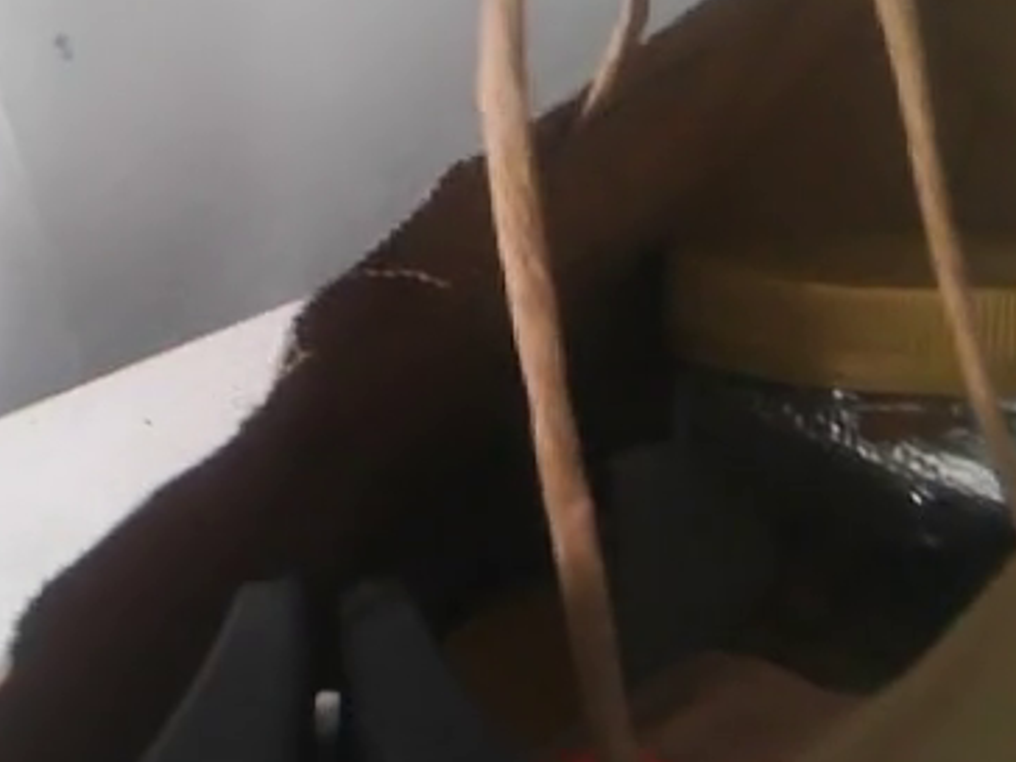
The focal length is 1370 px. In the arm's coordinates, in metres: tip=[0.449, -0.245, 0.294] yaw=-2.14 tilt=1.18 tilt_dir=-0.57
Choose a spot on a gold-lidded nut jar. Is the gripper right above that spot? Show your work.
Gold-lidded nut jar: at (908, 311)
Where the gripper would land: below the picture
Gap right in the picture ≈ 0.105 m
Gap up in the picture ≈ 0.115 m
Picture right, in the arm's axes = (cos(yaw), sin(yaw)) = (cos(-2.14), sin(-2.14)) = (-0.539, -0.842)
Picture up, in the arm's axes = (-sin(yaw), cos(yaw)) = (0.842, -0.539)
Move = gap right * picture right + gap up * picture up = 0.105 * (-0.539, -0.842) + 0.115 * (0.842, -0.539) = (0.040, -0.150) m
New position = tip + move = (0.449, -0.245) + (0.040, -0.150) = (0.489, -0.395) m
Length of the move = sqrt(0.040^2 + (-0.150)^2) = 0.155 m
Lined up (within 0.02 m)? 0.155 >= 0.02, so no
